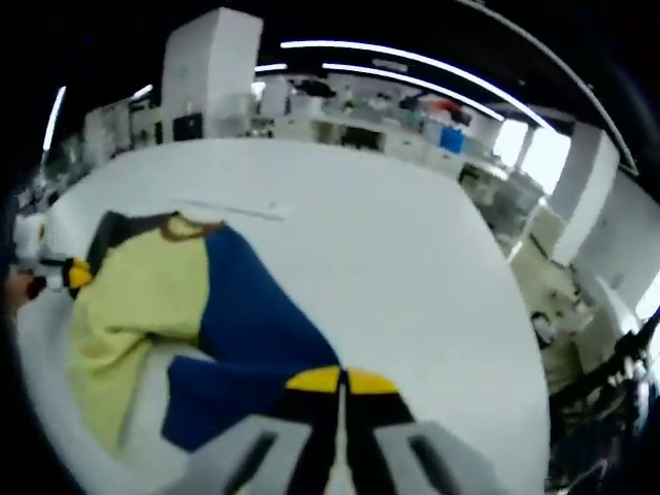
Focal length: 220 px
depth reading for the surface at (311, 296) (centimetres): 23.7
depth reading for the surface at (484, 387) (centimetres): 17.2
depth reading for the surface at (239, 388) (centimetres): 13.1
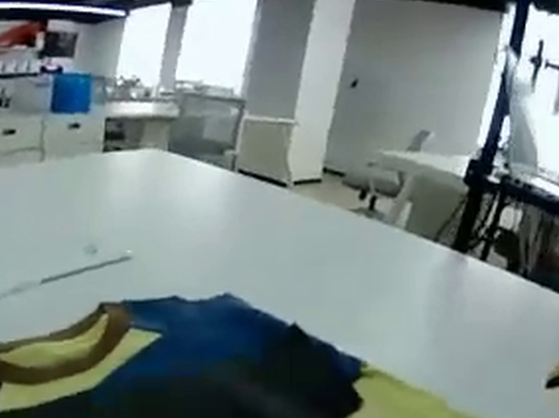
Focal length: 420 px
depth reading for the surface at (239, 409) (centimetres): 24.3
depth reading for the surface at (87, 48) (centimetres): 666.1
depth reading for the surface at (22, 182) (centimetres): 70.7
